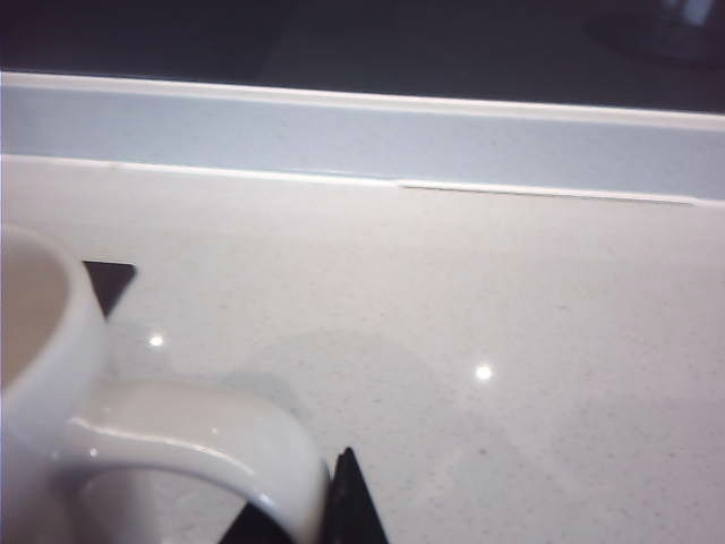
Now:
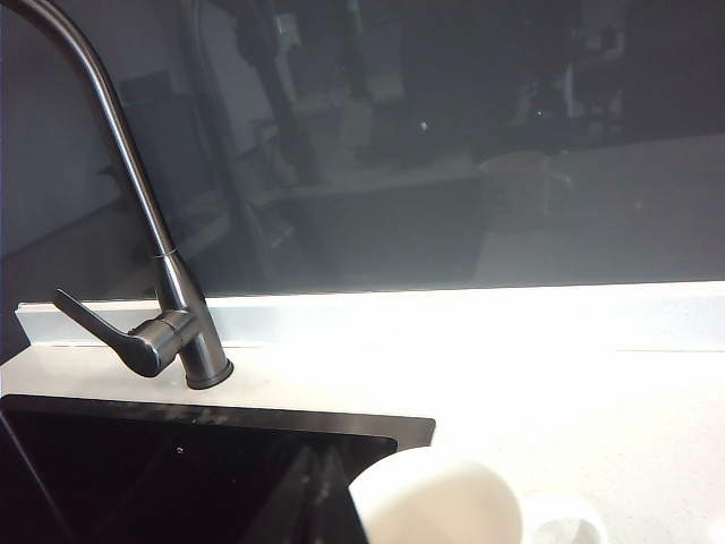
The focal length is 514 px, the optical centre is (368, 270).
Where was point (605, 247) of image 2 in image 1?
[409, 34]
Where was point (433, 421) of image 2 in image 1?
[130, 267]
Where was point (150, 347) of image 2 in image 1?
out of view
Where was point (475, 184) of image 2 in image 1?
out of view
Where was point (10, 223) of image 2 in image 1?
out of view
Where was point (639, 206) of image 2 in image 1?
out of view
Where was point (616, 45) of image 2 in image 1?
out of view
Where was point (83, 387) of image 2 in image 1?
out of view
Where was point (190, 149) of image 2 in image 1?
out of view
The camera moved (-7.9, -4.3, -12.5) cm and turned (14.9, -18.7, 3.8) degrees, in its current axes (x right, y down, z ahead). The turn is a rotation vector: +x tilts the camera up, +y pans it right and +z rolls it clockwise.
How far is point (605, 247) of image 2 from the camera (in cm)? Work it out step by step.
In image 1: (409, 34)
Lens distortion: small
Without the rotation = (409, 34) rotated by (-14.9, 18.7, -3.8) degrees = (567, 163)
Shift in y = 163 − 247 = -84 px
Pixels from centre = 163 − 270 = -107 px
Depth = (focal length × move down − pixels from centre × move ahead) / shift = (514 × (-4.3) − (-107) × (-12.5)) / (-84) = (-2210.2 − 1337.5) / (-84) = -3547.7 / (-84) = 42.2 cm
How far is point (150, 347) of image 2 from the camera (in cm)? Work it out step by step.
In image 1: out of view, so can't triangulate
Depth ≈ 45.1 cm
